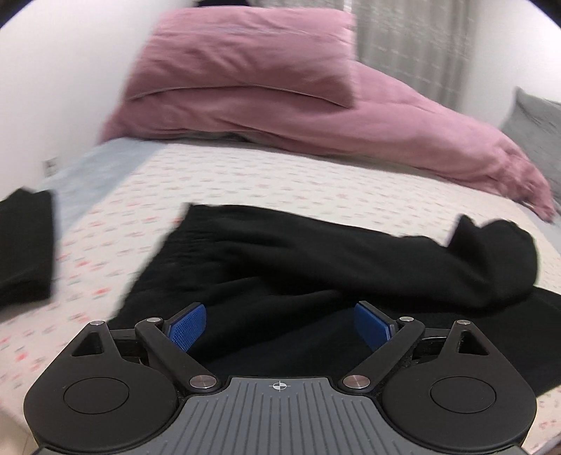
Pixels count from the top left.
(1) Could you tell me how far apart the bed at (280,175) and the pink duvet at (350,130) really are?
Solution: 23.9 cm
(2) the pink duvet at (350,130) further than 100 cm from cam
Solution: no
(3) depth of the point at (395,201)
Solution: 51.2 cm
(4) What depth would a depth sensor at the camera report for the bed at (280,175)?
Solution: 52.5 cm
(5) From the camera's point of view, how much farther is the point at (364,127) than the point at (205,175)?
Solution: 10.9 cm
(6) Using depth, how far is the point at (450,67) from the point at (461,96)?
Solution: 31.7 cm
